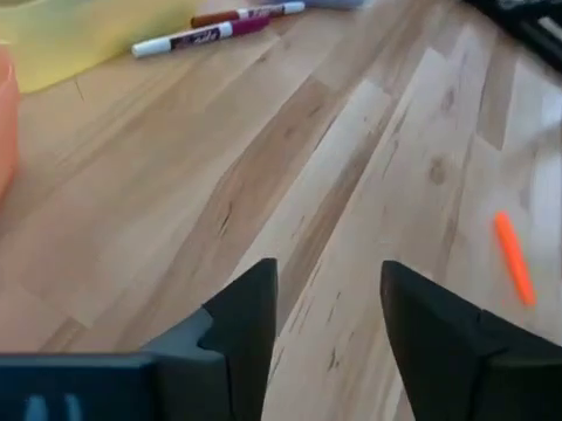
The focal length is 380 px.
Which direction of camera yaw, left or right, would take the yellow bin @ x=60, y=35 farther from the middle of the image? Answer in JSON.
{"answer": "right"}
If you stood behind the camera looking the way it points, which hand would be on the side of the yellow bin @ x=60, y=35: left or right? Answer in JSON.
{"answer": "left"}
